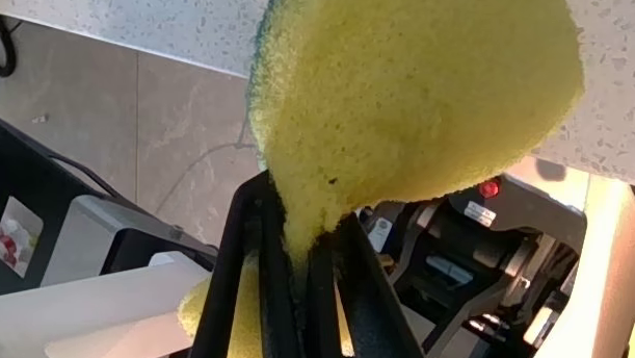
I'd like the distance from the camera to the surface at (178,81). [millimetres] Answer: approx. 1560 millimetres
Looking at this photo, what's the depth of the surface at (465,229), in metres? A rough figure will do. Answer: approx. 1.05 metres
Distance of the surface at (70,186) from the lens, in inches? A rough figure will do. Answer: approx. 21 inches
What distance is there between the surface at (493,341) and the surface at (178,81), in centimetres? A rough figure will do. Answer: approx. 90 centimetres
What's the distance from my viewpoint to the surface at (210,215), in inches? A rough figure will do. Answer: approx. 63 inches
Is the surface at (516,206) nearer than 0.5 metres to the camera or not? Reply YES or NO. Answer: NO
